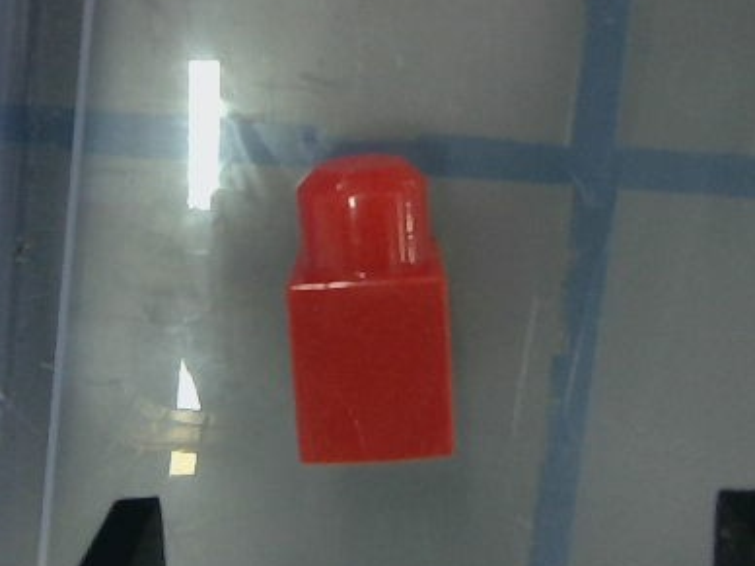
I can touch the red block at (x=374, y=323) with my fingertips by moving 1.0 cm left, 3.2 cm up and 0.9 cm forward.
